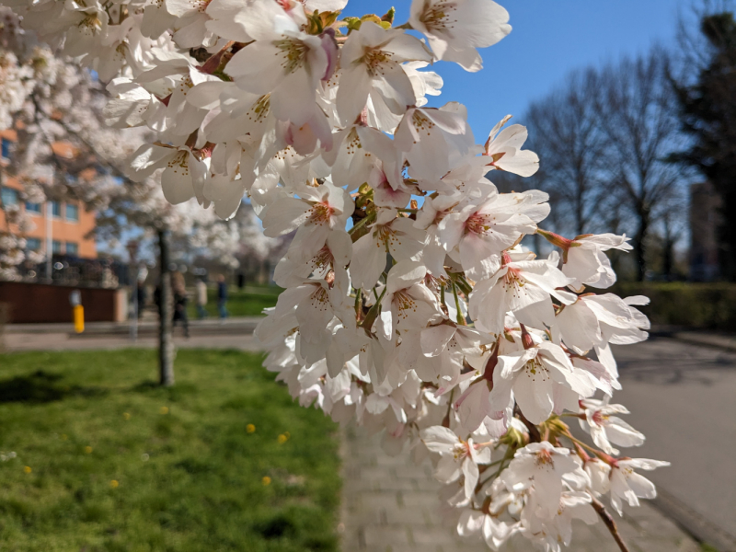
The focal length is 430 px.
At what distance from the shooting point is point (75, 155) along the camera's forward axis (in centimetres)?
711

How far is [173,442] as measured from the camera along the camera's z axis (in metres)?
4.59

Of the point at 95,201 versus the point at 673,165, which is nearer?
the point at 95,201

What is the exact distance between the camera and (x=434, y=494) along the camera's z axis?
12.7 ft

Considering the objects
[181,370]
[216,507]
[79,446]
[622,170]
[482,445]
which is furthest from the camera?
[622,170]

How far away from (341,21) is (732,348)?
567 inches

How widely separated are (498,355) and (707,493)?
498 cm

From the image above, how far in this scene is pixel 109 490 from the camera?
358cm

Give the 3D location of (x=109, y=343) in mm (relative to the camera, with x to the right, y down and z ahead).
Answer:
(-7492, 1956, 12500)

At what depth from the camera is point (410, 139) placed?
604 mm

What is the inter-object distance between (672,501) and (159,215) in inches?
286

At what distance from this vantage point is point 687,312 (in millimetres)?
15094

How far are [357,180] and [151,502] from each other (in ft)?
12.2

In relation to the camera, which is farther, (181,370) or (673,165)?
(673,165)

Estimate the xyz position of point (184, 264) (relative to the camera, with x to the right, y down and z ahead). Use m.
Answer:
(-14.47, -0.91, 34.06)

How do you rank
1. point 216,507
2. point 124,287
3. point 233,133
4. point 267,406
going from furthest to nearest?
point 124,287 → point 267,406 → point 216,507 → point 233,133

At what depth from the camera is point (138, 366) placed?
8328 millimetres

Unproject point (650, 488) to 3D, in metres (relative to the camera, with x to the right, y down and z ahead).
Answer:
(0.70, 0.53, 1.07)

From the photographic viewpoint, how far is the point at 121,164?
647cm

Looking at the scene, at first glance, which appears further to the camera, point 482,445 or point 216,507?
point 216,507

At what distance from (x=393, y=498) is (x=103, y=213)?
6940 millimetres

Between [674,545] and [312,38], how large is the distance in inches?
171

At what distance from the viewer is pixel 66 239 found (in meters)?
31.2
